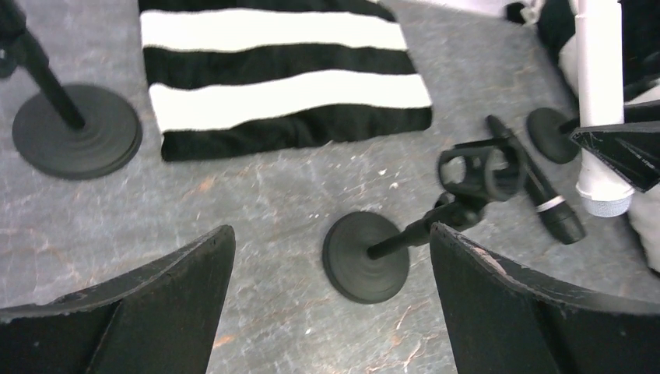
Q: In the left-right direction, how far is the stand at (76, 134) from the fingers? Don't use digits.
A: left ten inches
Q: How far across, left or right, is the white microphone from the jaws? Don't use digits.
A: right eleven inches
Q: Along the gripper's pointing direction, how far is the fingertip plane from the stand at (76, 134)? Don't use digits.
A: seven inches
